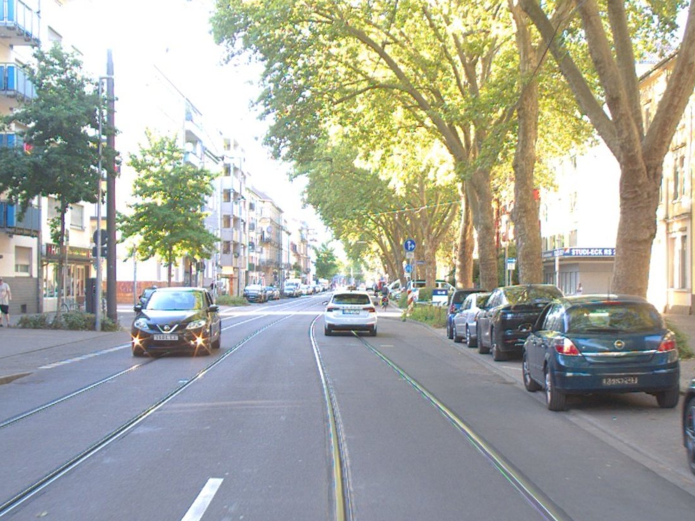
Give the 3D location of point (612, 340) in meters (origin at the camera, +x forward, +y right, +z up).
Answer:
(12.88, 3.34, -0.96)

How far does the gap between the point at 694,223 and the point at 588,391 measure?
127 feet

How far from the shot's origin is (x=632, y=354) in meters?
12.9

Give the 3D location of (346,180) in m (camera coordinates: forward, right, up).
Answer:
(77.63, -0.08, 5.77)

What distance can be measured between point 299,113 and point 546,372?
106 ft

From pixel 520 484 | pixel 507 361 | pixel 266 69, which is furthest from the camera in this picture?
pixel 266 69

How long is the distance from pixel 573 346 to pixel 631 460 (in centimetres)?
367

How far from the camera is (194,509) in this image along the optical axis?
713 centimetres

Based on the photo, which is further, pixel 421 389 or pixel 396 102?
pixel 396 102

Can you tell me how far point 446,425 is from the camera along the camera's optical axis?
1184 centimetres

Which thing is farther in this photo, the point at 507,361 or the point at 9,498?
the point at 507,361

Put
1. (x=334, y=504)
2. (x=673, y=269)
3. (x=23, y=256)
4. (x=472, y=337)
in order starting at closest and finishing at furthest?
(x=334, y=504) < (x=472, y=337) < (x=23, y=256) < (x=673, y=269)

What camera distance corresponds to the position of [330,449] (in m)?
9.91

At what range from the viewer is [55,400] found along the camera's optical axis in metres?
14.7

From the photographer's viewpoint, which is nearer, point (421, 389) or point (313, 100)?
point (421, 389)

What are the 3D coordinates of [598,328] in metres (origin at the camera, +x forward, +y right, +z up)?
(12.96, 3.18, -0.82)

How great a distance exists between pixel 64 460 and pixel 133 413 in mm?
3623

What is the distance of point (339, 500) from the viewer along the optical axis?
7631 millimetres

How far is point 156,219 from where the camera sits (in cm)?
5920

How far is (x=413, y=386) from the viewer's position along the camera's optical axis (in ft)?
54.6

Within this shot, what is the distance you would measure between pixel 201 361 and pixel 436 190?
56287mm

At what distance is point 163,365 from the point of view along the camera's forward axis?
21.4 meters

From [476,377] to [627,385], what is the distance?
222 inches
